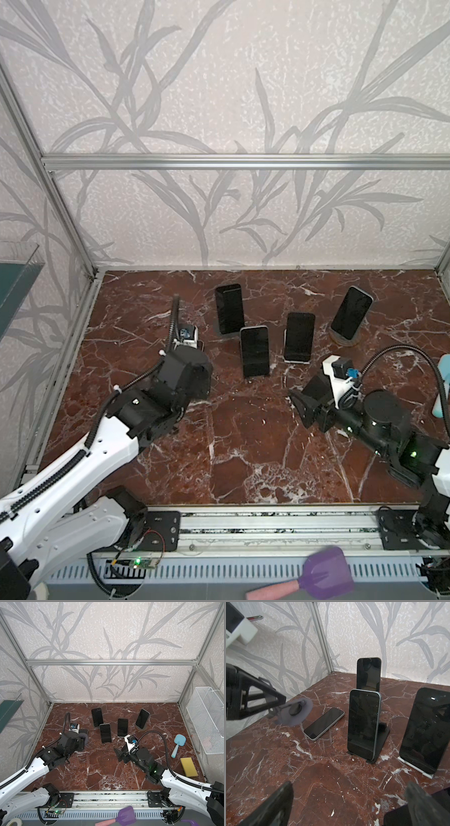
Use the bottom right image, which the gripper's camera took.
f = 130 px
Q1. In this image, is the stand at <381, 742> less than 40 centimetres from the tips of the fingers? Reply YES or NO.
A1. YES

